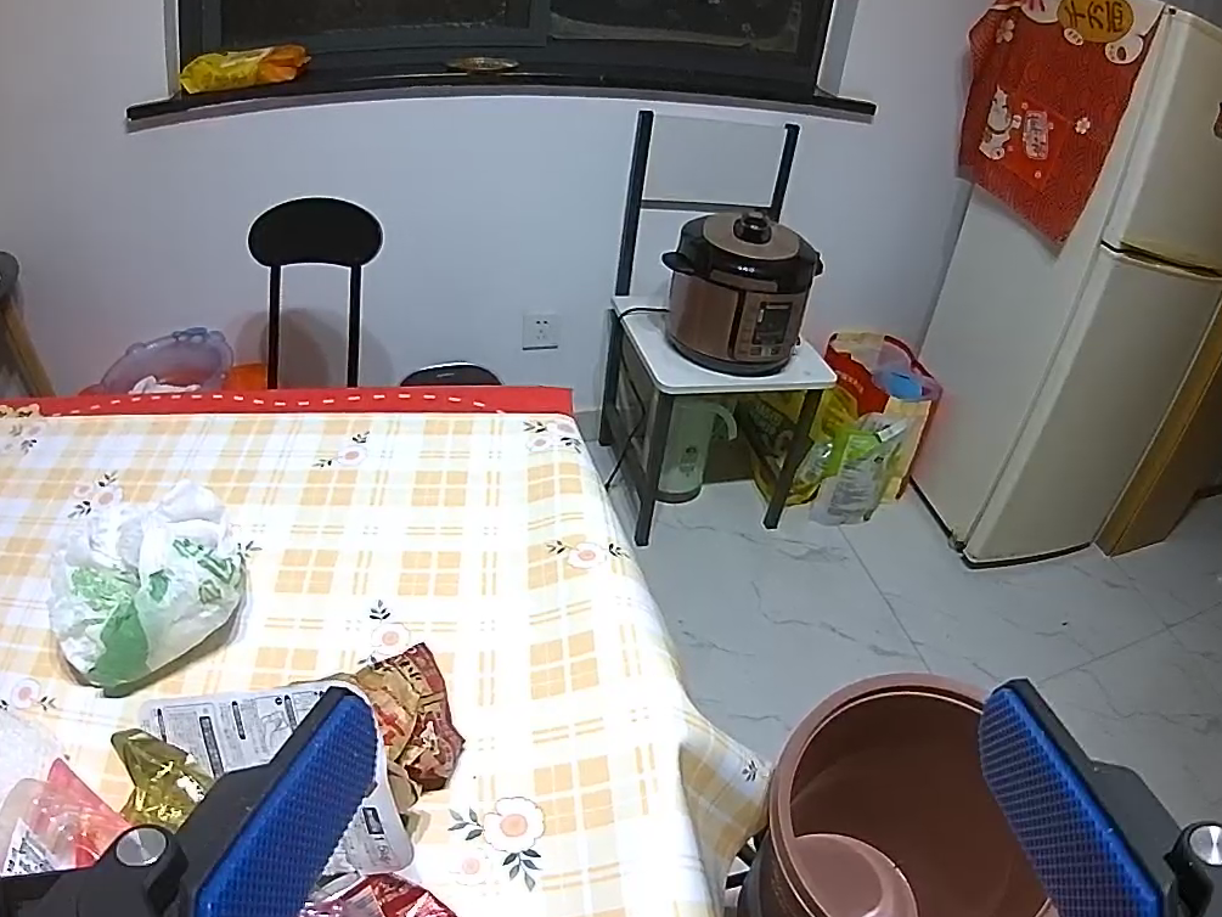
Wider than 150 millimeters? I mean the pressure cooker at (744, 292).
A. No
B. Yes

B

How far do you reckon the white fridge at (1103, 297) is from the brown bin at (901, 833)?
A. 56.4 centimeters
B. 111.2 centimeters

B

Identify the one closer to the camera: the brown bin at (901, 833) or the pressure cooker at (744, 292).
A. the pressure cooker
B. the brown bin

B

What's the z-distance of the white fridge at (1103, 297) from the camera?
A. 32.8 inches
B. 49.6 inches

B

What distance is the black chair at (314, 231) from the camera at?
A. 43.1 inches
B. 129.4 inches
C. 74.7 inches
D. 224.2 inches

A

